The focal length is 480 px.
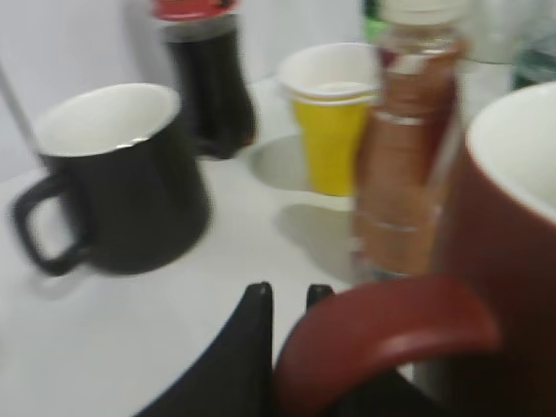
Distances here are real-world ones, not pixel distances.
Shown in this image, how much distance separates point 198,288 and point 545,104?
8.49 inches

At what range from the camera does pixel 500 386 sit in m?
0.078

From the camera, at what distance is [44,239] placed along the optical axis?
32.7 centimetres

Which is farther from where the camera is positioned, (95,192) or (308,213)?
(308,213)

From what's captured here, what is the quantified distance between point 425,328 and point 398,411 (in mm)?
13

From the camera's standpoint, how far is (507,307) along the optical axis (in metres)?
0.072

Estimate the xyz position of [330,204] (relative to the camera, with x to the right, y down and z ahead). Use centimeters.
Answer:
(3.5, -0.3, 32.3)

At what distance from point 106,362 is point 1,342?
65 millimetres

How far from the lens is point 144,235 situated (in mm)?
286

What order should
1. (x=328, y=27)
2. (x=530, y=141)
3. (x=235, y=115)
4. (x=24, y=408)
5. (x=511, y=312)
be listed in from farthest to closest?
(x=328, y=27) → (x=235, y=115) → (x=24, y=408) → (x=530, y=141) → (x=511, y=312)

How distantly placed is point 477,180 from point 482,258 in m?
0.012

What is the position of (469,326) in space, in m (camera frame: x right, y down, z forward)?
(0.029, 0.018, 0.074)

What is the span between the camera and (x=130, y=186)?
0.895ft

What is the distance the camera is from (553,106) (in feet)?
0.339

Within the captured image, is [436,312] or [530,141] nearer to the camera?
[436,312]

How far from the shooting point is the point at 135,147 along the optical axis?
260mm

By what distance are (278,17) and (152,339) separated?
36.4cm

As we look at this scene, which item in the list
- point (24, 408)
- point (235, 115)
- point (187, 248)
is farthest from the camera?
point (235, 115)

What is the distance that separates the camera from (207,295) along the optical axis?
0.275 meters

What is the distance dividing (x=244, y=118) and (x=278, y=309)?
0.561 ft

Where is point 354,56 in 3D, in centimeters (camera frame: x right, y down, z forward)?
(5.4, -10.9, 34.0)

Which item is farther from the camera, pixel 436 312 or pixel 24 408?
pixel 24 408

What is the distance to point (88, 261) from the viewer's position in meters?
0.290
